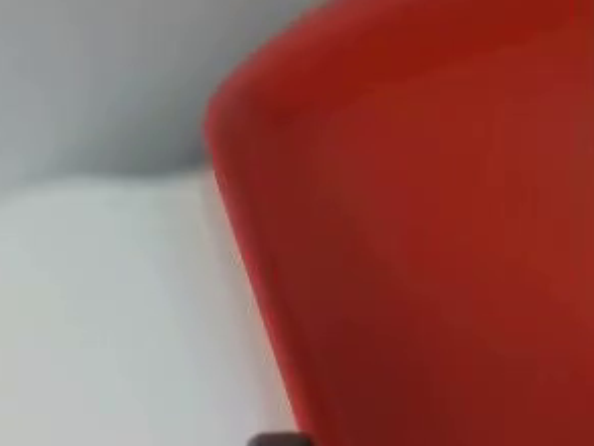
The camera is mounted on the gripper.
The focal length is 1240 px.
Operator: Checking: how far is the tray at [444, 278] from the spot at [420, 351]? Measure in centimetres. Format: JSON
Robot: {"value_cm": 2.6}
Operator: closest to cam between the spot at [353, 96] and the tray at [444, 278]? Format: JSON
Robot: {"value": "tray at [444, 278]"}
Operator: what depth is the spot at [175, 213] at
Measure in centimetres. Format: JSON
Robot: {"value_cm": 38.2}
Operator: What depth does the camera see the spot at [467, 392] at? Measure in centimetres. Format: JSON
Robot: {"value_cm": 31.0}
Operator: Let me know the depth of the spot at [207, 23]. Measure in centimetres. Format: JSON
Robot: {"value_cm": 39.3}
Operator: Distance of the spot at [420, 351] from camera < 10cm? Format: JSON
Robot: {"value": false}
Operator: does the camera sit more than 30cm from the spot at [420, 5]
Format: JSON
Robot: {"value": true}
